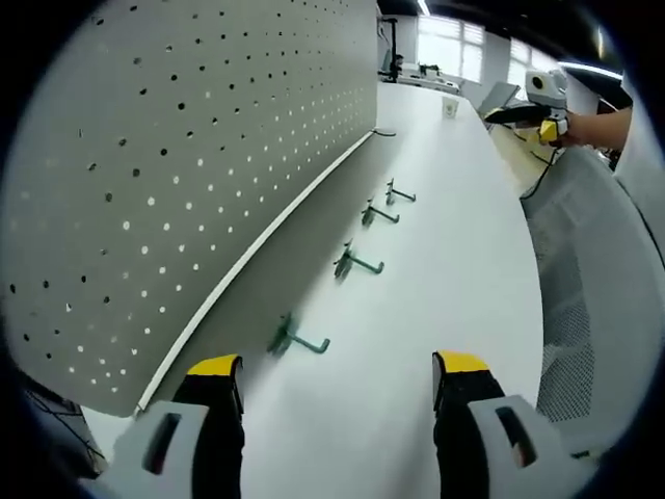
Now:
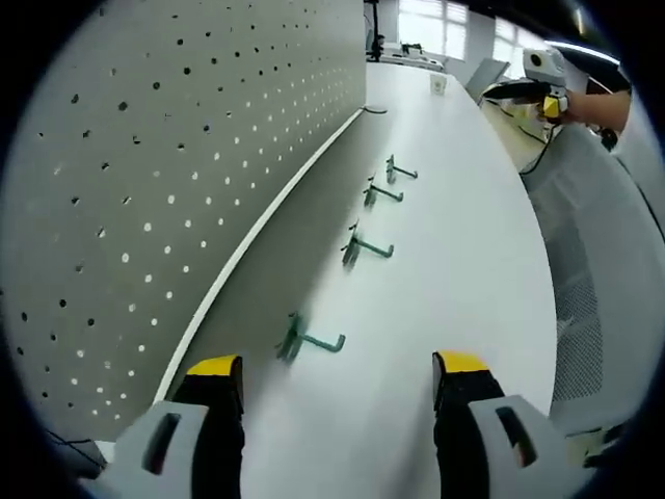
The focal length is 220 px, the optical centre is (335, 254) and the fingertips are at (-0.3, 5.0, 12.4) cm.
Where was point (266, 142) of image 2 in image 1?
[276, 161]
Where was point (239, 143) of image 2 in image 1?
[251, 161]
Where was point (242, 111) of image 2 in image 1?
[254, 132]
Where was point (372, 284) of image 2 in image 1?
[362, 296]
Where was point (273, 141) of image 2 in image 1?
[282, 161]
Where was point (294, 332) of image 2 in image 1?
[285, 331]
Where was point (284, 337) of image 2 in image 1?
[274, 334]
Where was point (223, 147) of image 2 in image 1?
[237, 163]
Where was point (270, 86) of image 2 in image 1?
[282, 109]
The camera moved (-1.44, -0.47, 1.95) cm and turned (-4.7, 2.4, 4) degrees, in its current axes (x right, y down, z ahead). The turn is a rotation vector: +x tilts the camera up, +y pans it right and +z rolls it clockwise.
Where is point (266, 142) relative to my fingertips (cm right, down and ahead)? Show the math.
Same point in image 1: (276, 161)
Lens distortion: too large to triangulate
Estimated depth ≈ 19.6 cm
Right of the camera ≈ -7.1 cm
Down from the camera ≈ -11.4 cm
From the fingertips = (right, down, depth) - fingertips = (-7.1, -11.4, 19.6) - (-0.3, 5.0, 12.4) = (-6.8, -16.4, 7.2) cm
Would the fingertips close on that exact spot? no
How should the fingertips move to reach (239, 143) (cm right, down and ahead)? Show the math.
Same point in image 1: (251, 161)
Lens distortion: too large to triangulate
Estimated depth ≈ 16.2 cm
Right of the camera ≈ -8.5 cm
Down from the camera ≈ -9.7 cm
From the fingertips = (right, down, depth) - fingertips = (-8.5, -9.7, 16.2) - (-0.3, 5.0, 12.4) = (-8.2, -14.7, 3.8) cm
Would the fingertips close on that exact spot? no
